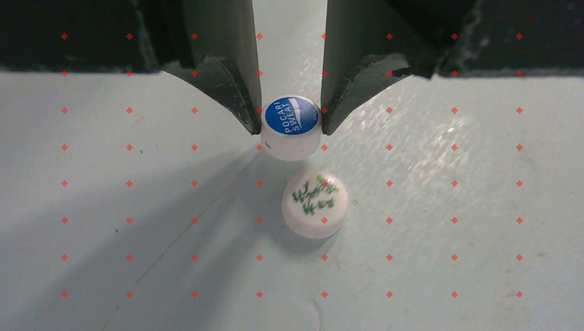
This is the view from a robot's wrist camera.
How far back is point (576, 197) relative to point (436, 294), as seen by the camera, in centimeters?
3.0 centimetres.
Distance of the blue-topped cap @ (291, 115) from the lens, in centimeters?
13.4 centimetres.
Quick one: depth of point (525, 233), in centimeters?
13.9 centimetres.
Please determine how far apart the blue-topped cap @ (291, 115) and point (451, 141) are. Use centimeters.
9.8 centimetres.
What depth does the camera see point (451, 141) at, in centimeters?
16.8 centimetres.
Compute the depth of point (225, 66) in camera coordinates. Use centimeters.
6.6 centimetres.
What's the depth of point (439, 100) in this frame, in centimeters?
18.7 centimetres.
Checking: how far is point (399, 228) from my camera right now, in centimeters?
13.7 centimetres.
